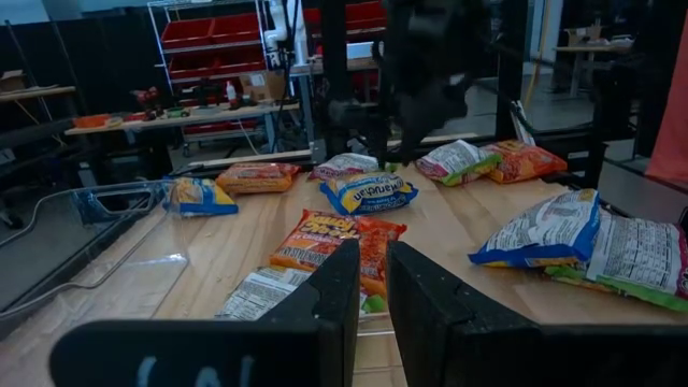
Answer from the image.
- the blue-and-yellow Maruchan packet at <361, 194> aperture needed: 62mm
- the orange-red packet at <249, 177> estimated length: 143mm
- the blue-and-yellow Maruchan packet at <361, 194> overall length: 130mm
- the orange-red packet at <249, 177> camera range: 662mm
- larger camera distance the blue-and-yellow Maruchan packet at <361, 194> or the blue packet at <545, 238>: the blue-and-yellow Maruchan packet
